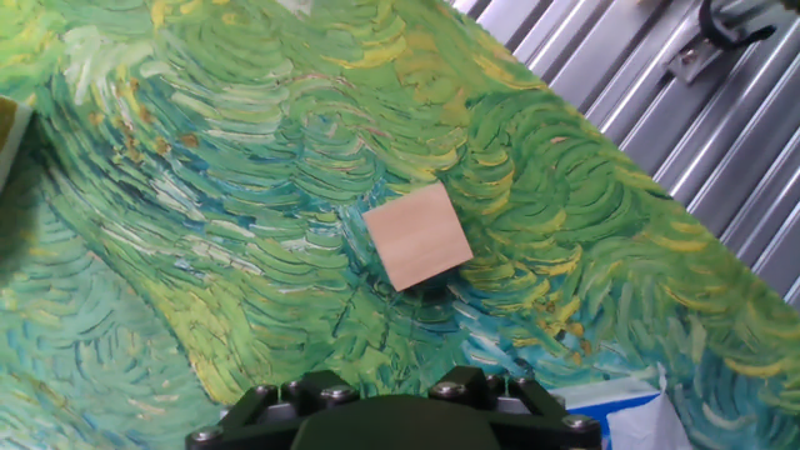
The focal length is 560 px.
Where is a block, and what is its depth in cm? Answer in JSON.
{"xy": [413, 225], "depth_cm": 39.6}
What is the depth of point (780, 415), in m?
0.484
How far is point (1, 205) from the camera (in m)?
0.417
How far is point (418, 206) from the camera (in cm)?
39.7
